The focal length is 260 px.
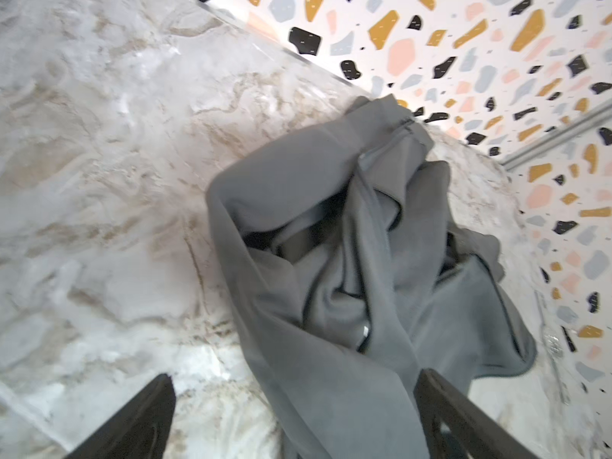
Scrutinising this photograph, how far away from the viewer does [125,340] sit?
7.29 inches

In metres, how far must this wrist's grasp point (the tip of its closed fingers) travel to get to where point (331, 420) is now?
0.09

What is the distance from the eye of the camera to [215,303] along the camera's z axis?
0.23 m

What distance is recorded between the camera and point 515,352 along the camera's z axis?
0.33 metres

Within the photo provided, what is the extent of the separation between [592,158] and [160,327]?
92.7 cm

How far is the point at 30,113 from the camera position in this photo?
20.6 centimetres

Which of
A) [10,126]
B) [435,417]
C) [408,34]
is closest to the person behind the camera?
[435,417]

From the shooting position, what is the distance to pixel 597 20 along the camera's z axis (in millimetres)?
462

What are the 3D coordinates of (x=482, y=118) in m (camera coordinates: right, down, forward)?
(0.408, -0.239, 0.627)

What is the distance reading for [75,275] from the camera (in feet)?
0.60

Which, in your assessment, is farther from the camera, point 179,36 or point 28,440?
point 179,36

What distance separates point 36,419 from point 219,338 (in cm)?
12.0

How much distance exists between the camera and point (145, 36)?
0.29m

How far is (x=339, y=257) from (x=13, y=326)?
243 millimetres

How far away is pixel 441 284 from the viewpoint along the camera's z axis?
29.6 centimetres

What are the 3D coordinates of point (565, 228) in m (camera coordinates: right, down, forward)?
(0.631, 0.000, 0.654)

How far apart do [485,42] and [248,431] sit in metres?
0.65

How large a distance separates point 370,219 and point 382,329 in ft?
0.32

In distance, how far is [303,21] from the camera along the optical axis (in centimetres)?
41.9

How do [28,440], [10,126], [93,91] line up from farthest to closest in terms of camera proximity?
1. [93,91]
2. [10,126]
3. [28,440]

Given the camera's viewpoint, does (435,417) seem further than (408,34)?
No

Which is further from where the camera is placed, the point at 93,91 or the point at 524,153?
the point at 524,153

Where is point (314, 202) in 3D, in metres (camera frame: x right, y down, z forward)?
(0.008, -0.023, 0.255)

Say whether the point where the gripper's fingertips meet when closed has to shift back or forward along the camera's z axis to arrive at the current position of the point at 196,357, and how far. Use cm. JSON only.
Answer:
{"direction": "forward", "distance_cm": 11.4}

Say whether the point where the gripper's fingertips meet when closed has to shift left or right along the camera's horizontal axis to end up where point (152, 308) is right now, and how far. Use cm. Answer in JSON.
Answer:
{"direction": "left", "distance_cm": 12.1}

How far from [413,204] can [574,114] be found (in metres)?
0.60

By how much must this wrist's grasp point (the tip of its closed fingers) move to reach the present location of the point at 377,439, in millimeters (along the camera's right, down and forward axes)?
(53, 75, 74)
